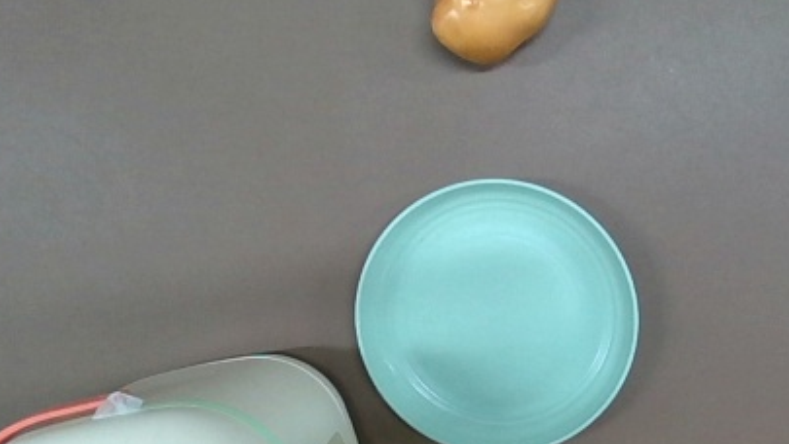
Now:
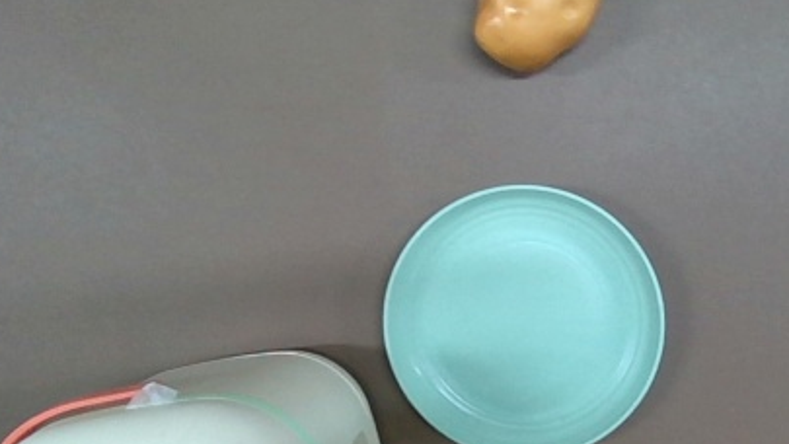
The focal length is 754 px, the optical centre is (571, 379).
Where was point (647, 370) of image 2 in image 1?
[623, 361]
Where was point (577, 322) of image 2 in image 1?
[551, 315]
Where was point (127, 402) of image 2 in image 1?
[93, 412]
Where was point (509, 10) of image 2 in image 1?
[465, 2]
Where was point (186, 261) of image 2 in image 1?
[156, 269]
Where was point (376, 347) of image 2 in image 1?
[351, 348]
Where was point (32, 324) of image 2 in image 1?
[5, 337]
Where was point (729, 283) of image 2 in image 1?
[703, 270]
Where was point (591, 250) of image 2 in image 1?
[561, 242]
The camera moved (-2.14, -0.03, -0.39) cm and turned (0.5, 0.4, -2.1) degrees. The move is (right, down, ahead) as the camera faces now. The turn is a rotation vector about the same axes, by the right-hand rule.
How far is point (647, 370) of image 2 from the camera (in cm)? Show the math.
Same point in image 1: (623, 361)
Lens distortion: small
Corrected for the turn = (623, 361) rotated by (-0.5, -0.4, 2.1) degrees = (618, 369)
Shift in x = 618 - 647 = -29 px
Pixels from centre = 618 - 571 = 47 px
Depth = (focal length * move right - pixels from centre * move ahead) / shift = (754 * (-2.14) - 47 * (-0.39)) / (-29) = (-1613.56 - (-18.33)) / (-29) = -1595.23 / (-29) = 55.0 cm
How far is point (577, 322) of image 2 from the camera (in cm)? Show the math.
Same point in image 1: (551, 315)
Lens distortion: small
Corrected for the turn = (551, 315) rotated by (-0.5, -0.4, 2.1) degrees = (548, 321)
Shift in x = 548 - 577 = -29 px
Pixels from centre = 548 - 571 = -23 px
Depth = (focal length * move right - pixels from centre * move ahead) / shift = (754 * (-2.14) - (-23) * (-0.39)) / (-29) = (-1613.56 - 8.97) / (-29) = -1622.53 / (-29) = 55.9 cm
